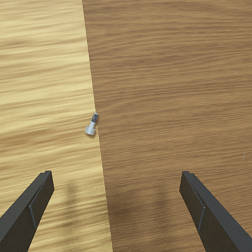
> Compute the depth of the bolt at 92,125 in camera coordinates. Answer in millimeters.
180 mm
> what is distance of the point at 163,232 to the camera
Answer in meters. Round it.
0.24 m
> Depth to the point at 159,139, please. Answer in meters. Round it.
0.21 m
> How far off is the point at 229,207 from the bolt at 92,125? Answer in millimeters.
224 mm
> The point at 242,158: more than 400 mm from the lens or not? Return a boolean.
false
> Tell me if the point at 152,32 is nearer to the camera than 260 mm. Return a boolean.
true
